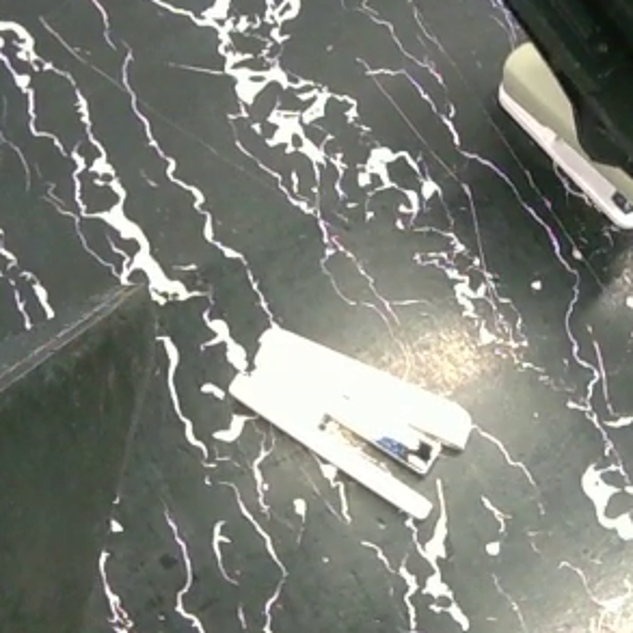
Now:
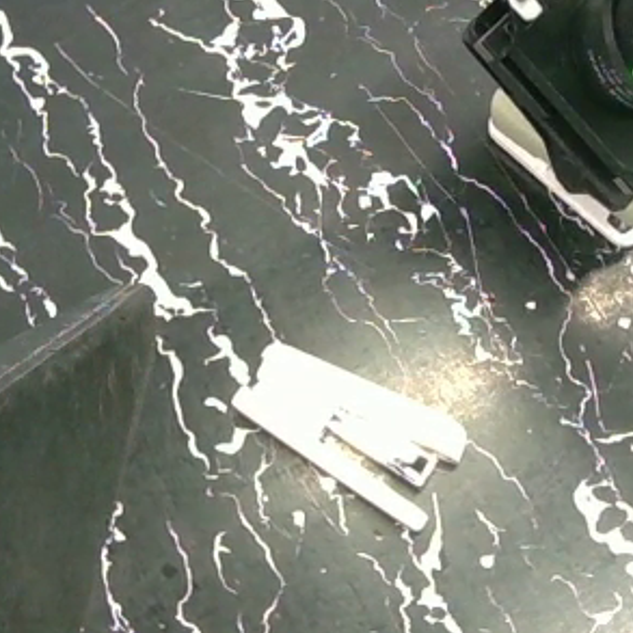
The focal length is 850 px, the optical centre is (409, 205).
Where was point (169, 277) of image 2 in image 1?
[162, 260]
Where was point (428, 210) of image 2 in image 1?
[430, 188]
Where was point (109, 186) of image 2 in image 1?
[98, 166]
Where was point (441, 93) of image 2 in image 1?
[442, 66]
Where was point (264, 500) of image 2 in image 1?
[264, 488]
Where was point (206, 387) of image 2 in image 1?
[202, 373]
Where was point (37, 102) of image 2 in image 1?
[23, 79]
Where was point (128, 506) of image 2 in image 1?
[125, 497]
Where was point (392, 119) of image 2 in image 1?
[391, 93]
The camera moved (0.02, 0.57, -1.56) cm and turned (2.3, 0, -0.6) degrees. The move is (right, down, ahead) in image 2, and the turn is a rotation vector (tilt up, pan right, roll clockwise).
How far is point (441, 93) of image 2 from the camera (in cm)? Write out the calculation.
Match in image 1: (442, 66)
Lens distortion: small
Corrected for the turn = (442, 66) rotated by (-2.3, 0, 0.6) degrees = (443, 101)
Disparity in y = 101 - 93 = 8 px, too small to triangulate
Estimated depth ~ 48.4 cm
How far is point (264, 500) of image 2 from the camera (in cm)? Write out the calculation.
Match in image 1: (264, 488)
Lens distortion: small
Corrected for the turn = (264, 488) rotated by (-2.3, 0, 0.6) degrees = (259, 525)
Disparity in y = 525 - 500 = 25 px
Pixels from centre = 525 - 205 = 320 px
Depth = (focal length * move down - pixels from centre * move ahead) / disparity = (850 * 0.57 - 320 * (-1.56)) / 25 = (484.5 - (-499.2)) / 25 = 983.7 / 25 = 39.3 cm
